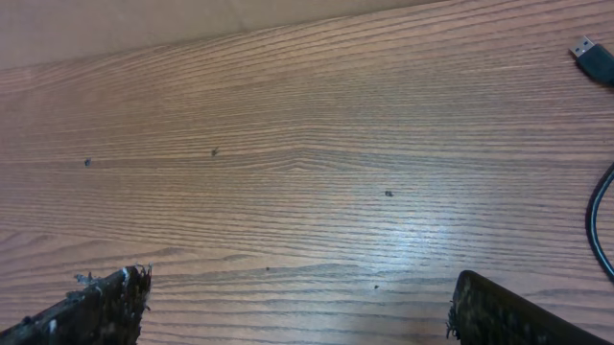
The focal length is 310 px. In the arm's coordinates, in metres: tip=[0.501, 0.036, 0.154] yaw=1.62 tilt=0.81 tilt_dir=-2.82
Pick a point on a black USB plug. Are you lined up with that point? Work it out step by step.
Black USB plug: pixel (593, 57)
Spot straight below the gripper: (362, 284)
Offset right in the image: about 0.187 m
Offset up in the image: about 0.166 m
Image right, in the arm's axes = (cos(yaw), sin(yaw)) = (cos(1.62), sin(1.62)) = (-0.049, 0.999)
Image up, in the arm's axes = (-sin(yaw), cos(yaw)) = (-0.999, -0.049)
Move = offset right * image right + offset up * image up = 0.187 * (-0.049, 0.999) + 0.166 * (-0.999, -0.049) = (-0.175, 0.179) m
Goal = tip + move = (0.501, 0.036) + (-0.175, 0.179) = (0.326, 0.215) m
Length of the move = sqrt((-0.175)^2 + 0.179^2) = 0.250 m
Lined up (within 0.02 m)? 0.250 >= 0.02, so no
